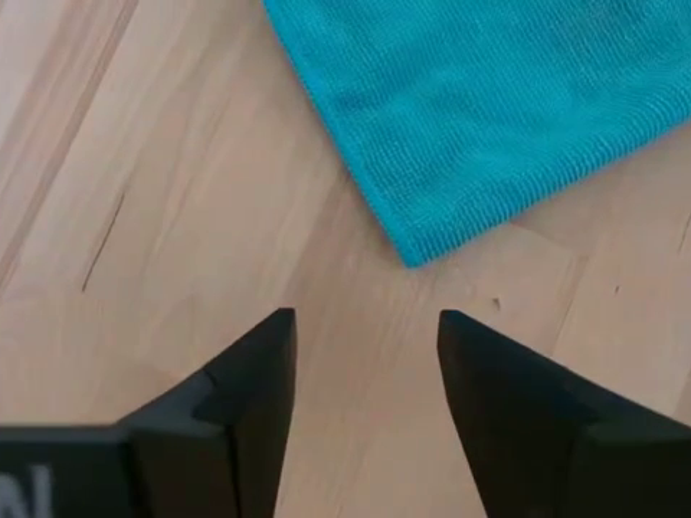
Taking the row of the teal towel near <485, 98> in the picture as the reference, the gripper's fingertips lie below it.
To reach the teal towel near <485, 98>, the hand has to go right.
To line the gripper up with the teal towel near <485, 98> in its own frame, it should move 4.6 cm right and 5.1 cm up.
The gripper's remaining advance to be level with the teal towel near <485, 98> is 7.8 cm.
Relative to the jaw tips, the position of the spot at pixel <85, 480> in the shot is lower.
